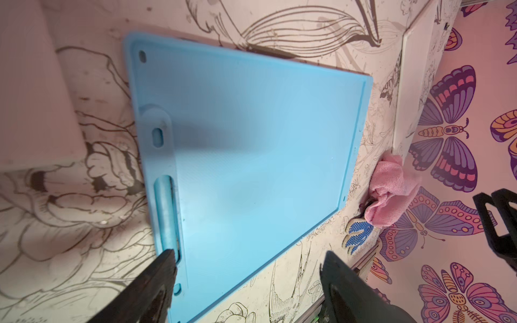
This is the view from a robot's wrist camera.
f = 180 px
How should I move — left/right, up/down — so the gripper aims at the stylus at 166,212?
5.1 cm left; 0.9 cm up.
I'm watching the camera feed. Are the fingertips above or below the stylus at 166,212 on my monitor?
Below.
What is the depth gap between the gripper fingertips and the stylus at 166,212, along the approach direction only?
2.3 cm.
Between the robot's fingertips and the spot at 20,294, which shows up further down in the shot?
The spot at 20,294.
